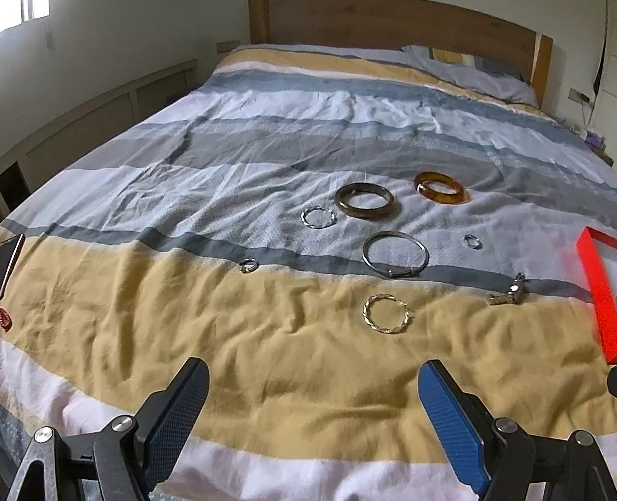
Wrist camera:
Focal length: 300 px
Out of the surface at <133, 178> and the surface at <406, 285>, closest to the camera is the surface at <406, 285>.
From where the picture was taken, the surface at <92, 366> is about 21.2 cm away.
Of the two, the surface at <188, 248> and the surface at <414, 29>, the one nearest the camera is the surface at <188, 248>.
Measured point to point, the surface at <92, 366> and the surface at <120, 270> are 11.1 cm apart.
Looking through the camera, the surface at <511, 289> is about 26.3 cm away.
The direct distance between the surface at <406, 285> and the surface at <511, 289> works out to 11.8 cm.
The surface at <120, 270> lies at roughly 28.5 cm from the camera.
